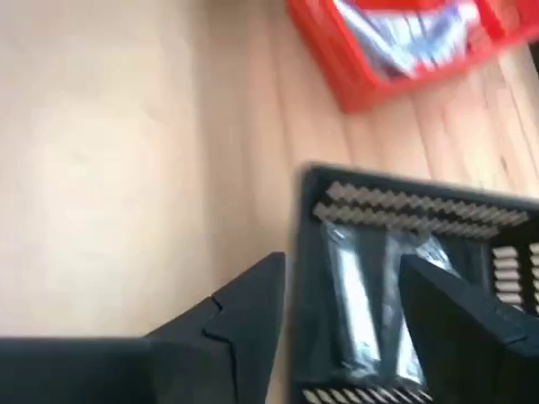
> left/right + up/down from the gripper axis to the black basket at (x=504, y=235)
The gripper should go 4.0 inches to the right and 1.4 inches down.
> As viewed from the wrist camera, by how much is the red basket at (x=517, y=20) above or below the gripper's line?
3.4 inches up in the wrist view.
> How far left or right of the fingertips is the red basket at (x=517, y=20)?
It's 5.0 inches to the right.
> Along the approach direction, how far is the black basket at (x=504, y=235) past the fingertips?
It's 3.9 inches.
